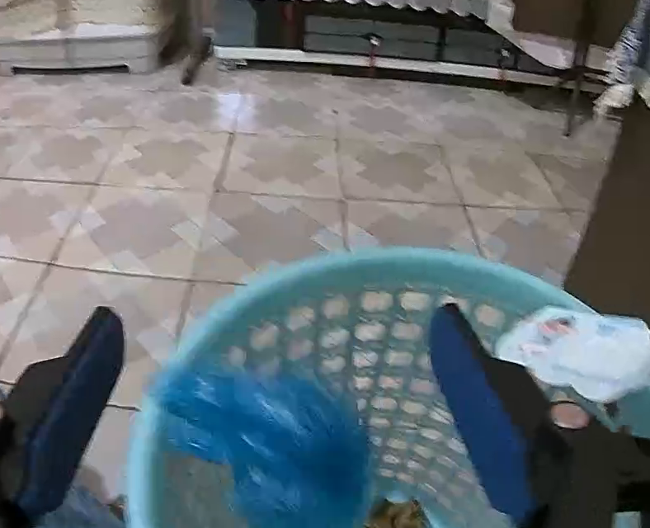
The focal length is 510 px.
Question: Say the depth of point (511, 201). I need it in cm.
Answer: about 128 centimeters

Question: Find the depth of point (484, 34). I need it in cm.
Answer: about 177 centimeters

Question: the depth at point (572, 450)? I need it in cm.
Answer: about 8 centimeters

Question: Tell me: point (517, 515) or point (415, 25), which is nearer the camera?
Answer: point (517, 515)

